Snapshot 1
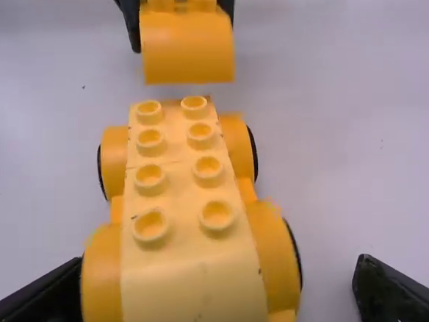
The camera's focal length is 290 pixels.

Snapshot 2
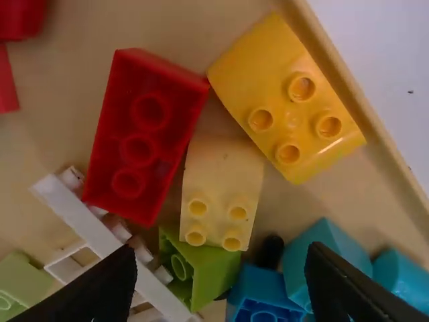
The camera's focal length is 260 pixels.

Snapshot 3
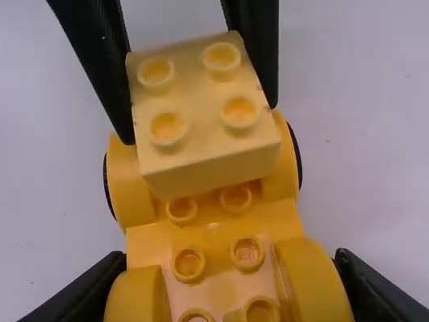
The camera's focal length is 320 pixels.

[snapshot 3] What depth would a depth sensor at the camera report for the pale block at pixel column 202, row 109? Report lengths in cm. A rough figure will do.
8
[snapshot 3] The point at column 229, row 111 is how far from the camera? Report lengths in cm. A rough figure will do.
7
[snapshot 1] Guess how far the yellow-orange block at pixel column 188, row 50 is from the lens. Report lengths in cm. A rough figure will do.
10
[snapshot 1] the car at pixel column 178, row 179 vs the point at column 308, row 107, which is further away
point at column 308, row 107
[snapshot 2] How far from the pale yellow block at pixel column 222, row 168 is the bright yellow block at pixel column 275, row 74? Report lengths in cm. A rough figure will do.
4
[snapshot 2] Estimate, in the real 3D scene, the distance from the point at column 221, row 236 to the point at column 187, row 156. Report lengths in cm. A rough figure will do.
4
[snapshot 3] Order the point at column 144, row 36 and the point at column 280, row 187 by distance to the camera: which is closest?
point at column 280, row 187
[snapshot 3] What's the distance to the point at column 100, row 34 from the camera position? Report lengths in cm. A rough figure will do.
7
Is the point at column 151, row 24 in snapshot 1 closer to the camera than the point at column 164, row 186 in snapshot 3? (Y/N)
N
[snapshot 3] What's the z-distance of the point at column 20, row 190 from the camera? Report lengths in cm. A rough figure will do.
13
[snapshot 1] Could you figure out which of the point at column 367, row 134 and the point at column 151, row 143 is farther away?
point at column 367, row 134
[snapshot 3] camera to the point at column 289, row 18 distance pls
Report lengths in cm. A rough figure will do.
17
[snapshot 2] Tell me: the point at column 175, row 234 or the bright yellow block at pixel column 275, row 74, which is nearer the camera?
bright yellow block at pixel column 275, row 74
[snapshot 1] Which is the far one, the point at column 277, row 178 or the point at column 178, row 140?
point at column 277, row 178
